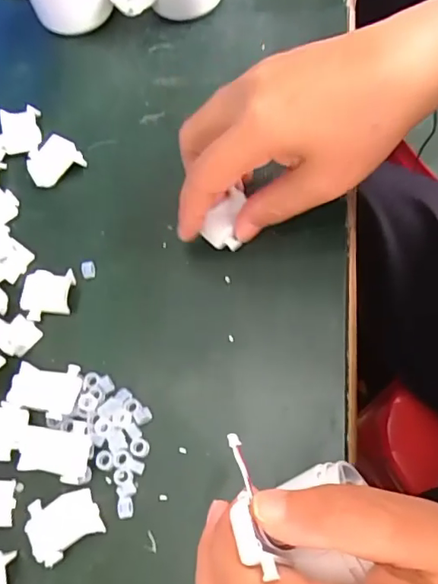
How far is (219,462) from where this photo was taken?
0.262m

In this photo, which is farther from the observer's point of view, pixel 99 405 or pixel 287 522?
pixel 99 405

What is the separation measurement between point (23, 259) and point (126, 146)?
3.93 inches

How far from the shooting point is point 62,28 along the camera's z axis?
41.1 centimetres

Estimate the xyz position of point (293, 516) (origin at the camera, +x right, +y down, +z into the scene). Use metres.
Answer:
(0.026, 0.076, 0.171)

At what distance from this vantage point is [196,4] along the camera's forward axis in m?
0.398

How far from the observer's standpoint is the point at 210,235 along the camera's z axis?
12.30 inches

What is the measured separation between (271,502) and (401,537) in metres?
0.044

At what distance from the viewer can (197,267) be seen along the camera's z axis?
1.031 ft

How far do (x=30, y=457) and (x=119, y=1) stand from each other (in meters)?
0.310

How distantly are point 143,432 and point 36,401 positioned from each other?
0.194 feet

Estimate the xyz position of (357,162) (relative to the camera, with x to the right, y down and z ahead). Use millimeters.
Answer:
(68, -62, 256)

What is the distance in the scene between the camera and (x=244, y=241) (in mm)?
308

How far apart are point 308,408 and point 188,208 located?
0.405 feet

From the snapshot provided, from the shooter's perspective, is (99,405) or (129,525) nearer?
(129,525)

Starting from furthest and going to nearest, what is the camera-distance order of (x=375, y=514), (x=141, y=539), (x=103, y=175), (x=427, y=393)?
(x=427, y=393) > (x=103, y=175) > (x=141, y=539) > (x=375, y=514)

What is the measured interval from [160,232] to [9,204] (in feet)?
0.328

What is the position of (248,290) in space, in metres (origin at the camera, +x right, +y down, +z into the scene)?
(0.018, 0.001, 0.303)

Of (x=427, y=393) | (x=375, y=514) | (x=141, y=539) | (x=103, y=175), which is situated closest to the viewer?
(x=375, y=514)

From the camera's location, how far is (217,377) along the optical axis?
0.284 meters

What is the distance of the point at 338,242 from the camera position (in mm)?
307

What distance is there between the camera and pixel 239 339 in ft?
0.954
